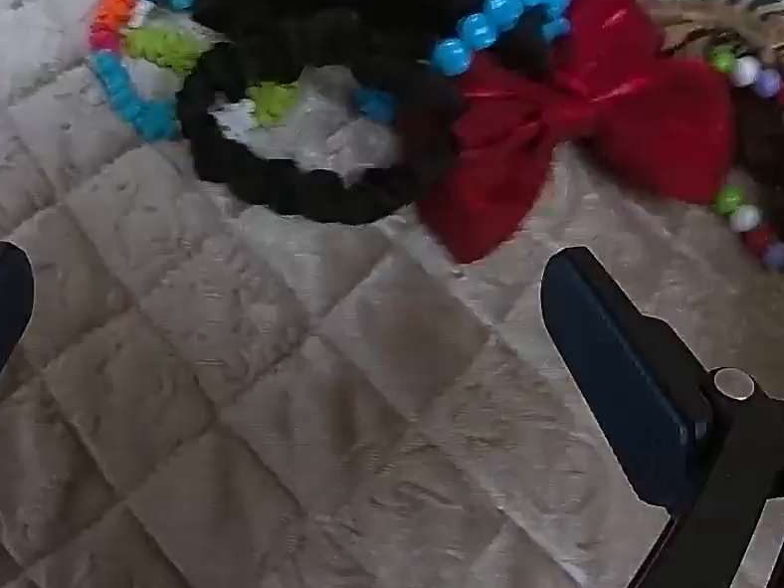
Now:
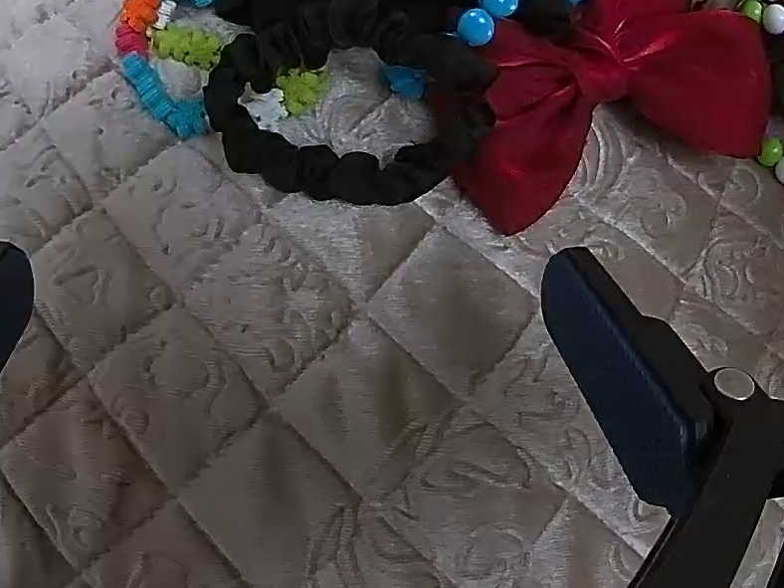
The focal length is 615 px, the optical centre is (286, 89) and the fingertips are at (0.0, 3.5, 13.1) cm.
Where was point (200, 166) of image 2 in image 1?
[165, 170]
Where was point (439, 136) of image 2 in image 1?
[404, 161]
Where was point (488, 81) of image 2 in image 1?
[458, 110]
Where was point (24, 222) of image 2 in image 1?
out of view
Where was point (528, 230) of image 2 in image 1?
[485, 259]
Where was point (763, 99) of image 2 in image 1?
[726, 149]
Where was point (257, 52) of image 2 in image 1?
[233, 61]
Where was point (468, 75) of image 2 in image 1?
[439, 103]
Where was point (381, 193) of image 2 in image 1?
[344, 212]
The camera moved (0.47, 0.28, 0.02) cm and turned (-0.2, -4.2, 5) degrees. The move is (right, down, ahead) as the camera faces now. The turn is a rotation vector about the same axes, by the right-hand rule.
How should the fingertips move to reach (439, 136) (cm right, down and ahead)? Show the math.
In image 1: (404, 161)
Lens distortion: small
Without the rotation = (404, 161) rotated by (0.2, 4.2, -5) degrees = (457, 147)
Parallax in x = 457 - 439 = 18 px
Pixels from centre = 457 - 286 = 171 px
Depth = (focal length · move right - pixels from centre · move ahead) / parallax = (615 · 0.47 - 171 · 0.02) / 18 = (289.05 - 3.42) / 18 = 285.63 / 18 = 15.9 cm
Right of the camera = (x - centre x) · depth / focal length = (439 - 286) · 15.9 / 615 = 4.0 cm
Down from the camera = (y - centre y) · depth / focal length = (136 - 89) · 15.9 / 615 = 1.2 cm
Offset = (right, down, depth) - fingertips = (4.0, 1.2, 15.9) - (0.0, 3.5, 13.1) = (4.0, -2.3, 2.8) cm
Between the fingers? no
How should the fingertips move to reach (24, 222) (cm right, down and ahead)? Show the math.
In image 1: out of view, so can't triangulate
Depth ≈ 15.2 cm
Right of the camera ≈ -7.1 cm
Down from the camera ≈ 3.6 cm
Offset = (right, down, depth) - fingertips = (-7.1, 3.6, 15.2) - (0.0, 3.5, 13.1) = (-7.1, 0.1, 2.1) cm
Between the fingers? no
